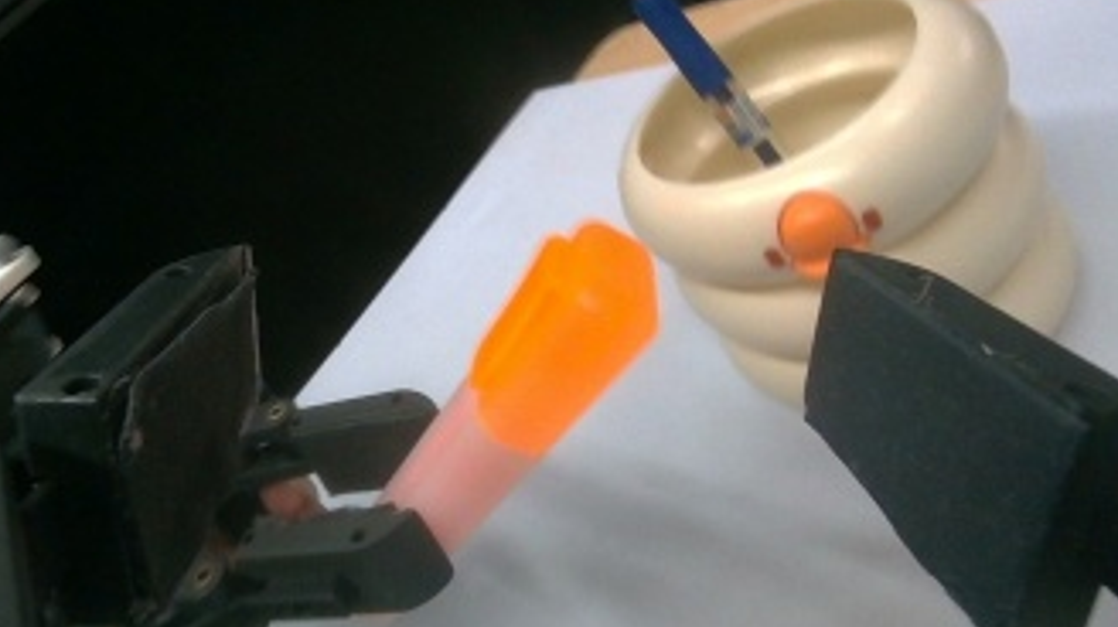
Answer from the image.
distance camera to the highlighter:
4.5 inches
the highlighter grip opening:
0.8 inches
the blue pen camera range:
9.0 inches
d(the highlighter at <574, 328>, the blue pen at <703, 69>):
5.6 inches
